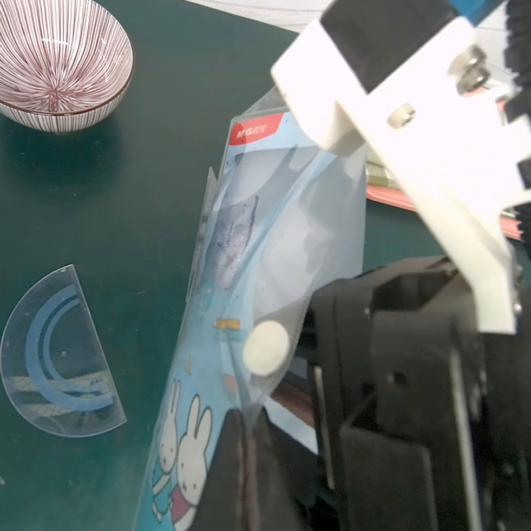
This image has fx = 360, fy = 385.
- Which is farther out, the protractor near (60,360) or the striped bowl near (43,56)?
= striped bowl
